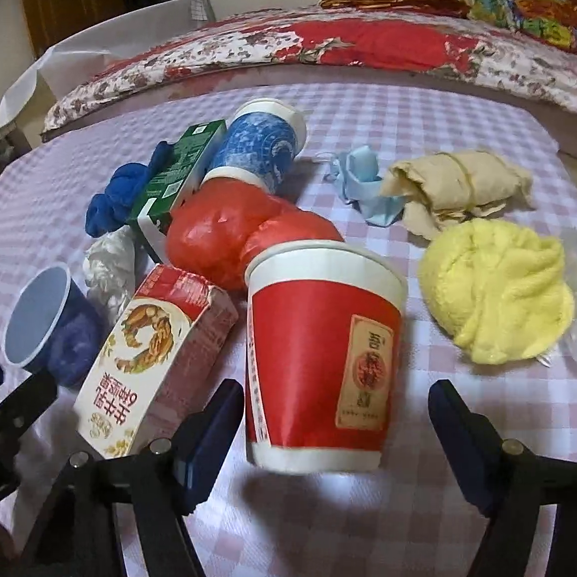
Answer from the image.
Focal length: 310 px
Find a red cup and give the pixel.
(324, 352)
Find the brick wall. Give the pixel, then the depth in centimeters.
This image doesn't seem to have a brick wall in it.
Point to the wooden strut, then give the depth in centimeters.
This photo doesn't show any wooden strut.
